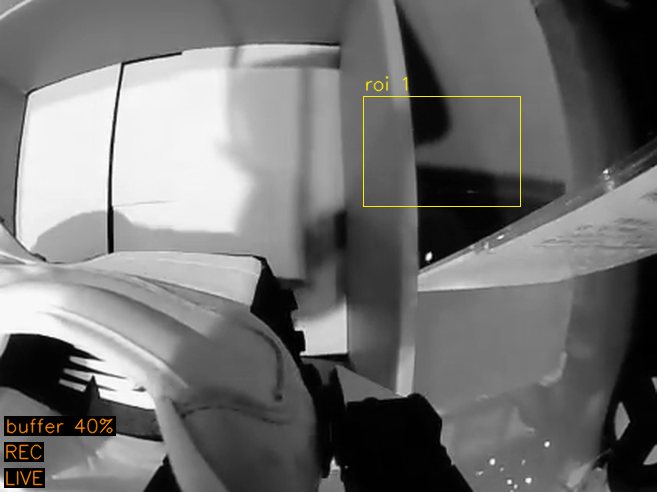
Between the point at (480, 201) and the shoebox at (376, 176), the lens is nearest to the shoebox at (376, 176).
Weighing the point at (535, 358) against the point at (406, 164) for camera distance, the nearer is the point at (406, 164).
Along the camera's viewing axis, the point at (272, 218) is 26 cm out.
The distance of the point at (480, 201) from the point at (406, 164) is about 19 cm.
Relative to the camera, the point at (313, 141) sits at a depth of 26 cm.
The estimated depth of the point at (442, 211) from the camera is 28 cm.
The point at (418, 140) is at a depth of 28 cm.
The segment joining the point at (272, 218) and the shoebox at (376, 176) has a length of 12 cm.
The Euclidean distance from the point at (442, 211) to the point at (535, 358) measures 21 cm.
